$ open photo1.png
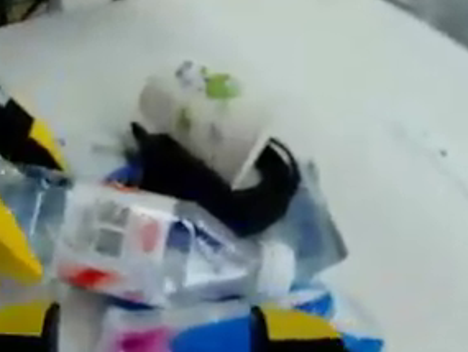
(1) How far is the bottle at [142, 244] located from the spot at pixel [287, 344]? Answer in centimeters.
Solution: about 8.2 cm
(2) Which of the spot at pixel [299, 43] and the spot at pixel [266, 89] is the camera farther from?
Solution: the spot at pixel [299, 43]
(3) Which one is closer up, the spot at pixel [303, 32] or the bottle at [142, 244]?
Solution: the bottle at [142, 244]
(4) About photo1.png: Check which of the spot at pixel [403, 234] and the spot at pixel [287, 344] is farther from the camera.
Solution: the spot at pixel [403, 234]
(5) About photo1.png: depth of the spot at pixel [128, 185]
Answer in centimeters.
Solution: about 20.8 cm
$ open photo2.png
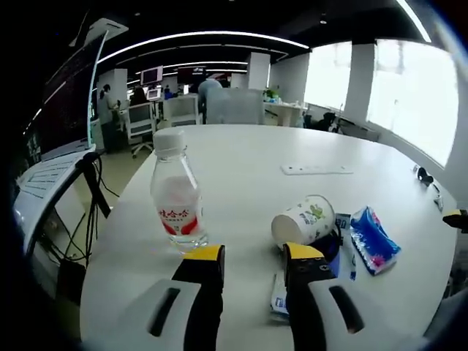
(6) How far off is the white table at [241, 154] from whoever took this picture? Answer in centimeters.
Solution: about 52.1 cm
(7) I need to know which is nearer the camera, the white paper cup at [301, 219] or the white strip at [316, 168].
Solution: the white paper cup
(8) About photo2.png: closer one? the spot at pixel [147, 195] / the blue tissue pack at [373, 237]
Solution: the blue tissue pack at [373, 237]
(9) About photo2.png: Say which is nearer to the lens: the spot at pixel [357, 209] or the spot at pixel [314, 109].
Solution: the spot at pixel [357, 209]
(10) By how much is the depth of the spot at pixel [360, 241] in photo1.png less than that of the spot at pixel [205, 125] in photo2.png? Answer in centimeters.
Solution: 61.3 cm
